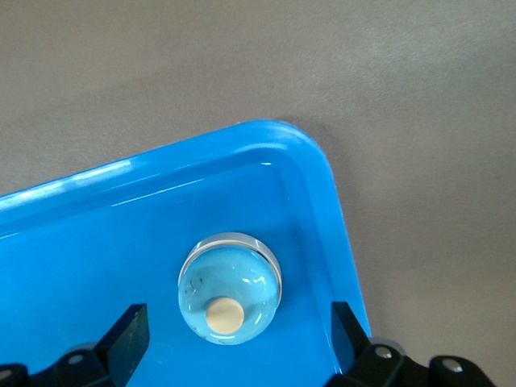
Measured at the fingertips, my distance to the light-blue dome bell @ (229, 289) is 11 millimetres.
